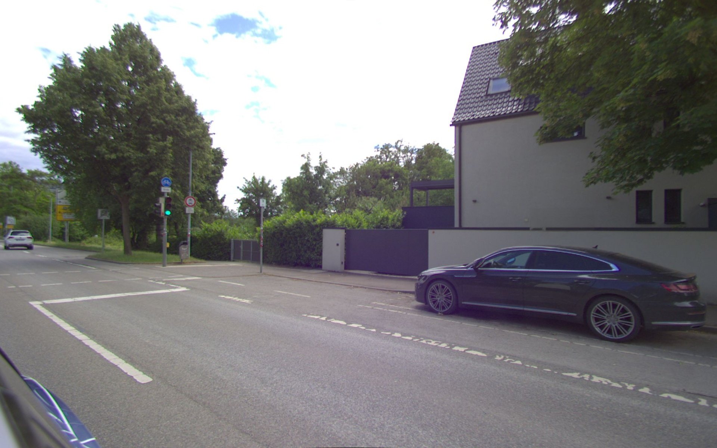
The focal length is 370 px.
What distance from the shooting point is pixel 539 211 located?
1454cm

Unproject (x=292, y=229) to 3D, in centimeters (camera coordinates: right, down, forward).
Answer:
(-290, 33, 1780)

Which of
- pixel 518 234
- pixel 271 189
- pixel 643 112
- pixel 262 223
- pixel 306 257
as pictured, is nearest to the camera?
pixel 643 112

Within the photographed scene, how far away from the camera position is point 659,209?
1264 cm

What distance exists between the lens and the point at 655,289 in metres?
5.34

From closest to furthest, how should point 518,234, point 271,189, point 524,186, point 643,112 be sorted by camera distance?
point 643,112 → point 518,234 → point 524,186 → point 271,189

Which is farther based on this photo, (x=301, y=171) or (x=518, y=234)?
(x=301, y=171)

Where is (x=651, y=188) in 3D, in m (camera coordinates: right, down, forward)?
(10.16, -1.13, 12.68)

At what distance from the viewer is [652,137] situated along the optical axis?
7269 millimetres

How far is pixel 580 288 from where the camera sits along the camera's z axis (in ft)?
19.2

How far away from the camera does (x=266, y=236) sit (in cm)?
2150

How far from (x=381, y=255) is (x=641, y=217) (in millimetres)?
9163

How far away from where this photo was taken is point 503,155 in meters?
15.2

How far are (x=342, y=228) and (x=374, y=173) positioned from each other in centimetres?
4769

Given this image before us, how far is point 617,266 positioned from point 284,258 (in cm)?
1624

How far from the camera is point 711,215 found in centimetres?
1195

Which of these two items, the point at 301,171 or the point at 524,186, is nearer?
the point at 524,186

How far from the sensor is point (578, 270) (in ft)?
19.5

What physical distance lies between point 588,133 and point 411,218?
9587 millimetres

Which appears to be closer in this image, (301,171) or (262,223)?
(262,223)

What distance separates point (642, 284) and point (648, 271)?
0.21m

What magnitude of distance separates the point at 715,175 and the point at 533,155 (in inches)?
212

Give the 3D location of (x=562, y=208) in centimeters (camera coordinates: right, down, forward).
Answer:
(793, -51, 1409)
